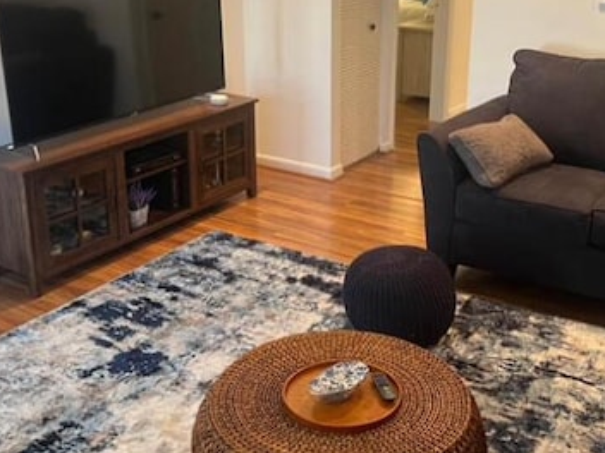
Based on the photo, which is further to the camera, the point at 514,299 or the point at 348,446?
the point at 514,299

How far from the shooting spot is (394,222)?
14.8ft

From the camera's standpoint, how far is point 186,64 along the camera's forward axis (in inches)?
171

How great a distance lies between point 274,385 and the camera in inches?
88.1

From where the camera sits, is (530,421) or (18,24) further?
(18,24)

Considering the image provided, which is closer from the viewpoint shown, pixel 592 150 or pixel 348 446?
pixel 348 446

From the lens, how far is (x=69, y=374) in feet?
9.88

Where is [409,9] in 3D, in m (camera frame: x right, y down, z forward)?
(0.97, -1.96, 7.17)

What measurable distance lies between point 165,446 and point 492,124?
6.54 ft

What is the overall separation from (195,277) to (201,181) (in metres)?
0.83

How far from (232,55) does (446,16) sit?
5.54ft

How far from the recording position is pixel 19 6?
3.38m

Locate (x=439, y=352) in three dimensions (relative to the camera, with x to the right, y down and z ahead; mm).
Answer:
(519, 477, 3105)

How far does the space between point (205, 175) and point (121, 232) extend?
2.19 feet

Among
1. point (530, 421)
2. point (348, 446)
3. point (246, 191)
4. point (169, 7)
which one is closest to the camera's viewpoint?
point (348, 446)

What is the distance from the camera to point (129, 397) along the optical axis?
9.41 ft

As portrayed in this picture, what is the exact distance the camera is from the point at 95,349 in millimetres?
3174

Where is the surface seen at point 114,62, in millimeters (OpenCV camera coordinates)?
(-907, -792, 3892)

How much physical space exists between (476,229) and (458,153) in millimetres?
341

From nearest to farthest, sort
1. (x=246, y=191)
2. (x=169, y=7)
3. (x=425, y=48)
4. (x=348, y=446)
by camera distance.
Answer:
(x=348, y=446) < (x=169, y=7) < (x=246, y=191) < (x=425, y=48)

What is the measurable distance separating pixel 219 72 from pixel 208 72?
92mm

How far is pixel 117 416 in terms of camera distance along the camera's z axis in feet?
9.08

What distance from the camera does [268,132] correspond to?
5361mm
